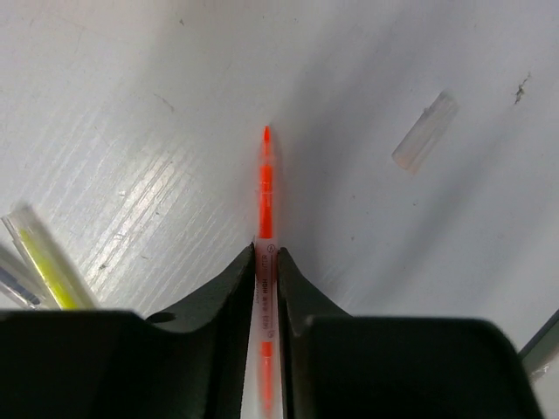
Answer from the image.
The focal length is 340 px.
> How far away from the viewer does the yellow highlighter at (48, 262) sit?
I'd say 14.5 centimeters.
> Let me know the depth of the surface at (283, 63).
About 13.3 centimeters.
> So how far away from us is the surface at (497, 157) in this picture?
Roughly 14.7 centimeters from the viewpoint.
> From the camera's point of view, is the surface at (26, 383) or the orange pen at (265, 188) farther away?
Farther: the orange pen at (265, 188)
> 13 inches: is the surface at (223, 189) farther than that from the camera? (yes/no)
No
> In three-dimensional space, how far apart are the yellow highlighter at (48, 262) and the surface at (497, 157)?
approx 19.9 centimeters
